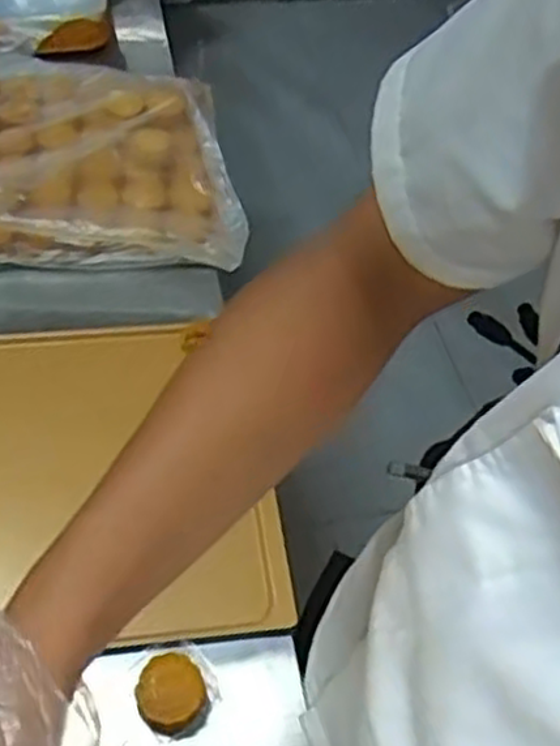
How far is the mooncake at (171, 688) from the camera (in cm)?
61.8
